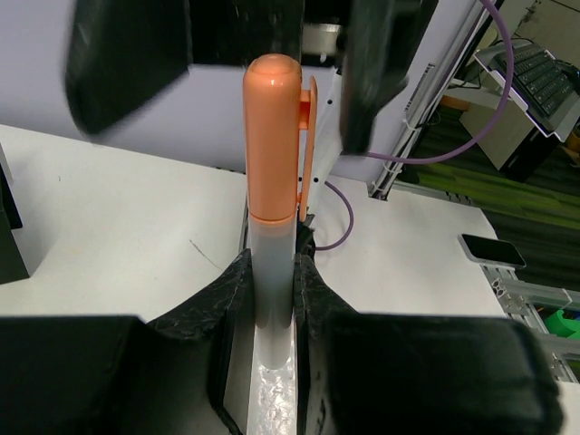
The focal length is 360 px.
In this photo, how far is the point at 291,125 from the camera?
0.288 ft

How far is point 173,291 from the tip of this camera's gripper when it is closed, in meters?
0.424

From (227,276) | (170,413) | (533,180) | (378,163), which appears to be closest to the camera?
(170,413)

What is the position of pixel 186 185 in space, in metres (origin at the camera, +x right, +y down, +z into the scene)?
(-0.205, -0.070, 0.703)

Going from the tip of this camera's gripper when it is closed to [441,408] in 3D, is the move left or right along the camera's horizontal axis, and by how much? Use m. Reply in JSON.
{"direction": "right", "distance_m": 0.019}

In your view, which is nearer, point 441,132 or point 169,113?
point 169,113

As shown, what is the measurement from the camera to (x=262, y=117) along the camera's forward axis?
3.36 inches

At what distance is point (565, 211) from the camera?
2970 mm

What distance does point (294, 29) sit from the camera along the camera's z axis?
0.418ft

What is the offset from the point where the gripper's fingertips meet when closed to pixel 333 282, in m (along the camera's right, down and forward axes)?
(0.083, 0.091, 0.474)

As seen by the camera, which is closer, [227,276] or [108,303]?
[227,276]

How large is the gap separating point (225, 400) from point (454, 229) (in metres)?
0.870

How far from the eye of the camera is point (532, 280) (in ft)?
7.160

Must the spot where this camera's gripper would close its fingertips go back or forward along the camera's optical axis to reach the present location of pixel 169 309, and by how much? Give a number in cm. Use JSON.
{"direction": "forward", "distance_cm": 35.5}

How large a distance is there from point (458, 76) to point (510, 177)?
2.997 meters

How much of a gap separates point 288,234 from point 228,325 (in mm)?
39

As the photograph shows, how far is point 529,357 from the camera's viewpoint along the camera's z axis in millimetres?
34

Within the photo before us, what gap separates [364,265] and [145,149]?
52.9cm

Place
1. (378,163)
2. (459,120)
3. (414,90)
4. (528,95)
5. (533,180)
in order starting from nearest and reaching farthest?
(528,95)
(414,90)
(378,163)
(533,180)
(459,120)

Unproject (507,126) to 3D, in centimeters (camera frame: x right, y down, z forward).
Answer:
(195.4, -85.0, 317.4)

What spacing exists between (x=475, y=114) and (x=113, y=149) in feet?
12.126

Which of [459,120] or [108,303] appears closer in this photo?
[108,303]

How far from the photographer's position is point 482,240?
817 millimetres

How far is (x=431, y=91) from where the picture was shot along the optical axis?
0.669 meters

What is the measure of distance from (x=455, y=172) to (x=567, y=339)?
252.3 centimetres

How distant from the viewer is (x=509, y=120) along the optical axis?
3149 millimetres

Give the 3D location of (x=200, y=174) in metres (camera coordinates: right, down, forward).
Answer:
(-0.186, -0.096, 0.740)
